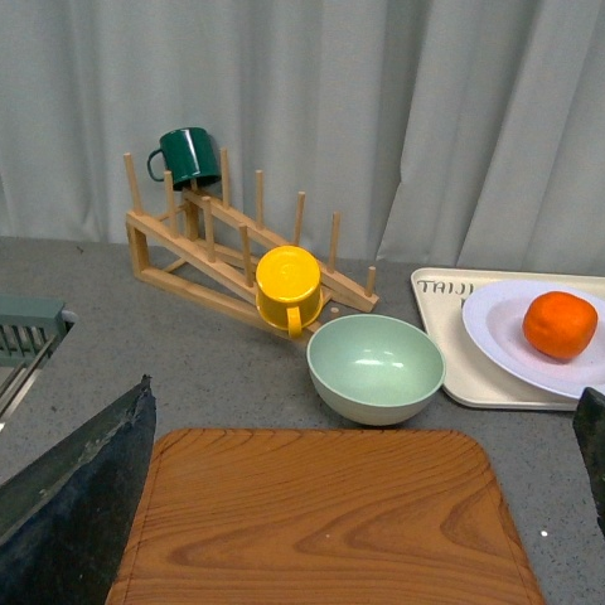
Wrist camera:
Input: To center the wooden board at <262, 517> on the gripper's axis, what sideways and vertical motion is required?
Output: Left 5.1 centimeters / down 27.2 centimeters.
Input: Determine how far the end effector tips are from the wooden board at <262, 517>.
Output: 33.0 centimeters.
